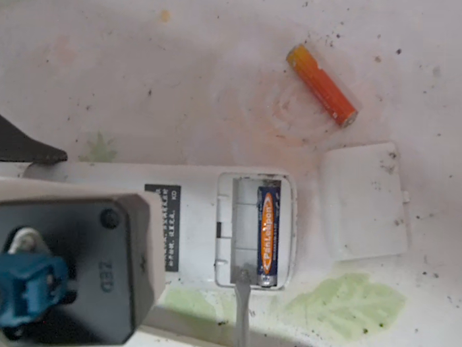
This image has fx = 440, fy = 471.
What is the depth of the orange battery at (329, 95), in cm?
20.6
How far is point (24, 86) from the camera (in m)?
0.25
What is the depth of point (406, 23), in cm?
21.2
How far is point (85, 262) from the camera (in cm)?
9.5
